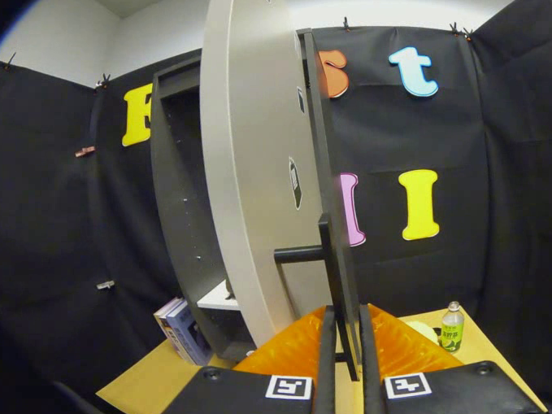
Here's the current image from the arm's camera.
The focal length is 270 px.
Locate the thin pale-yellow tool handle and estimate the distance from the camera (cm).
Not in frame

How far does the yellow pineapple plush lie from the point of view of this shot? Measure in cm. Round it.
Yellow pineapple plush not visible

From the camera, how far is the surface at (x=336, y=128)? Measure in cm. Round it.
99

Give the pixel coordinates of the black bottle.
Not in this picture

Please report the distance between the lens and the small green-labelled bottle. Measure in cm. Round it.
52

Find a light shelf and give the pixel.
(x=218, y=298)

